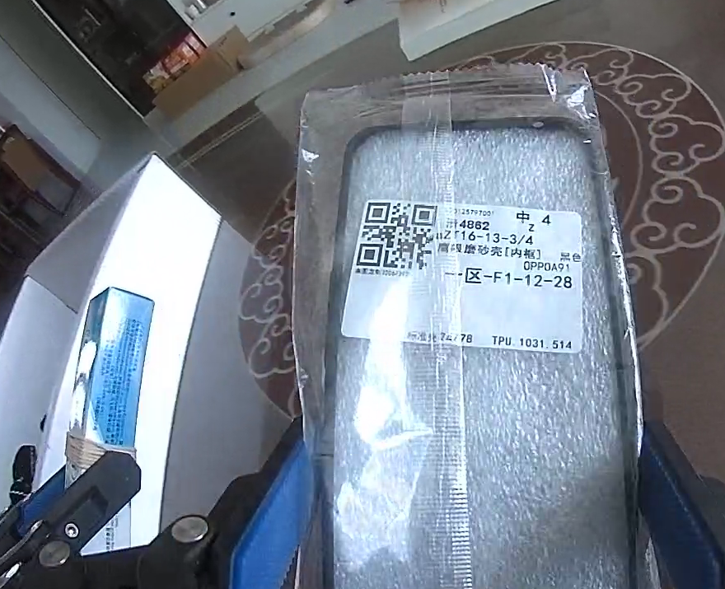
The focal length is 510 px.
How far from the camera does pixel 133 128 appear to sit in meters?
3.779

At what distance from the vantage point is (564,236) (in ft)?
0.386

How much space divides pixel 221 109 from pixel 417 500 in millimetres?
2746

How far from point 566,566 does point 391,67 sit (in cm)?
50.1

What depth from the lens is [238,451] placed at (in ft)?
1.055

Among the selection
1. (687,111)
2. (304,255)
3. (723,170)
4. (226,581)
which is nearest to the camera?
(226,581)

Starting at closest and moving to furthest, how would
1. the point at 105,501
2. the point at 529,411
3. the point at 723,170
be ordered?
the point at 529,411 → the point at 105,501 → the point at 723,170

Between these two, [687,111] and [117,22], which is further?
[117,22]

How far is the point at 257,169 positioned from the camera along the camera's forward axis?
0.532 m

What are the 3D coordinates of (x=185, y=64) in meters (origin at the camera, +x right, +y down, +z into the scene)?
(-1.171, -1.402, 2.825)

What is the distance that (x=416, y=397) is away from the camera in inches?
4.24

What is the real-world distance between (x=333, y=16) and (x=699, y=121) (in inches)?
102.53

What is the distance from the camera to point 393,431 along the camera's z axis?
10.6 cm

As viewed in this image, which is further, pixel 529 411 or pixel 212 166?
pixel 212 166

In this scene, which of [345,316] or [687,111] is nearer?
[345,316]

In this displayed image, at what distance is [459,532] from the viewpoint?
0.313 feet

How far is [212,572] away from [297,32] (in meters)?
2.842

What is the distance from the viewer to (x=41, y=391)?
1.824 ft

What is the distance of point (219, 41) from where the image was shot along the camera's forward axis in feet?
9.121

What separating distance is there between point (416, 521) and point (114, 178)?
373.0 centimetres

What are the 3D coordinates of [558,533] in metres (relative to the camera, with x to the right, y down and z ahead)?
(0.038, 0.050, 0.091)

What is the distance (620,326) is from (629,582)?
59mm

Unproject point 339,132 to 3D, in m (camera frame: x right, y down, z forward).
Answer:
(-0.008, -0.048, 0.147)
